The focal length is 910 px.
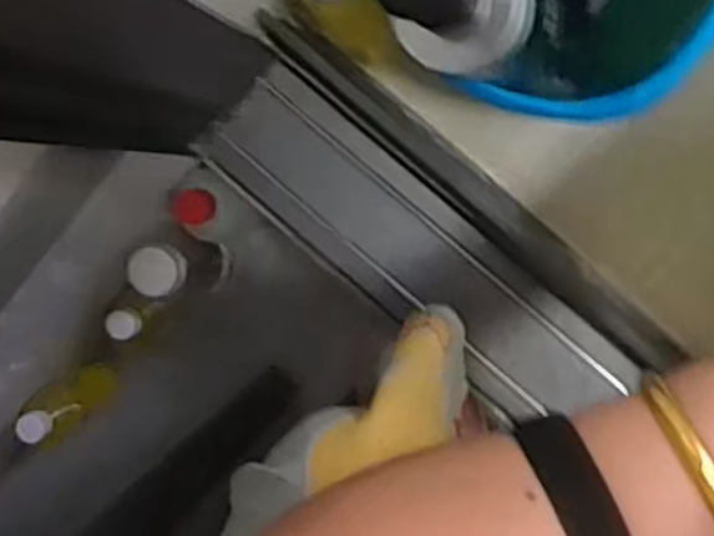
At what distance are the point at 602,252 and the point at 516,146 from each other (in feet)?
0.309

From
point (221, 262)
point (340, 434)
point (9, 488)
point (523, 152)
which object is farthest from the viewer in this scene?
point (9, 488)

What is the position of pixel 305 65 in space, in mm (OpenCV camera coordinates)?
(-34, -136, 613)

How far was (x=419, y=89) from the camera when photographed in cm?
61.3

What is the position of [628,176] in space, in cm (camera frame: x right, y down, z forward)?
(18.6, -6.3, 61.8)

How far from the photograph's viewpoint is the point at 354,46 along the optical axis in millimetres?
604

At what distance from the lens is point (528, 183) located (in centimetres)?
61.6

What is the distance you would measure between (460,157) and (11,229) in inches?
11.40

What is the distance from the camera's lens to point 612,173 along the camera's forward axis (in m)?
0.618

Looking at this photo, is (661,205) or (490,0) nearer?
(490,0)

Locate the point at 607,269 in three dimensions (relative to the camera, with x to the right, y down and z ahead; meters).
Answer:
(0.171, 0.001, 0.618)

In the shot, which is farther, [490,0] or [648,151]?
[648,151]

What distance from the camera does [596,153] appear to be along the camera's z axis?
61.4cm

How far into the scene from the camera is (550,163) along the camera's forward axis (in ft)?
2.013

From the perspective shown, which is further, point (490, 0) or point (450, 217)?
point (450, 217)

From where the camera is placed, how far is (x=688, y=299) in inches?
24.49

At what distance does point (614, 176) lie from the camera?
0.618 meters

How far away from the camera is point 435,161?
2.046 feet

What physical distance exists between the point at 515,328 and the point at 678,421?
32.8 cm

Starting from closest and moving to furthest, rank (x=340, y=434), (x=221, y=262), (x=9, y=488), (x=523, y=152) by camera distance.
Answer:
(x=340, y=434)
(x=523, y=152)
(x=221, y=262)
(x=9, y=488)

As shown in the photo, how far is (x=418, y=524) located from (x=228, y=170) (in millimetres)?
368

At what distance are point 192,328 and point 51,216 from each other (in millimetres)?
326

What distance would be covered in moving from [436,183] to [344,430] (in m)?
0.261
